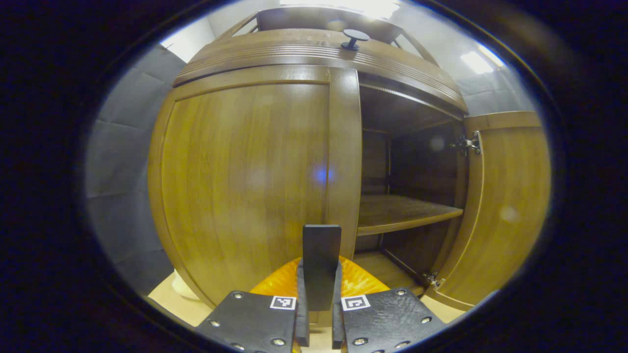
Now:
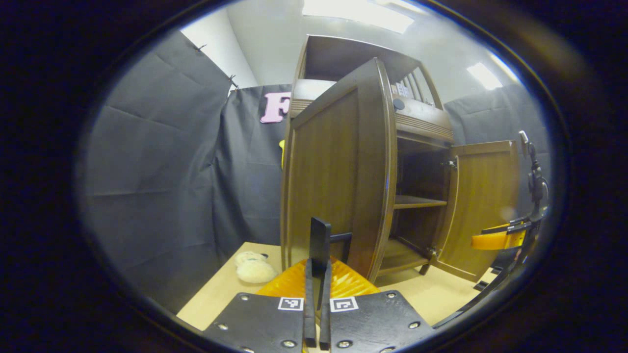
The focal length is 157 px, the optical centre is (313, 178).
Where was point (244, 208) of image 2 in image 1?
hidden
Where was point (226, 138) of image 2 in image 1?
hidden
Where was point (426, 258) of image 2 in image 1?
moved
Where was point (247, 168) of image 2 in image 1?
hidden
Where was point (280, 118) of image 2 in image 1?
hidden
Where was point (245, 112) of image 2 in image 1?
hidden
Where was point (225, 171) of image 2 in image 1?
hidden
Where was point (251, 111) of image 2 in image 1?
hidden
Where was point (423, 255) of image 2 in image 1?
moved
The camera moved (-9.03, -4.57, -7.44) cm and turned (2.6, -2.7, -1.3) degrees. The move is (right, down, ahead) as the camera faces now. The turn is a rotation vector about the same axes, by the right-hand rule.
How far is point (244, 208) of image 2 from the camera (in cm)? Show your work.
Same point in image 1: hidden, so can't triangulate
Depth by eye ≈ 53.2 cm
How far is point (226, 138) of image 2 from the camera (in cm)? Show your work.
Same point in image 1: hidden, so can't triangulate
Depth by eye ≈ 53.6 cm
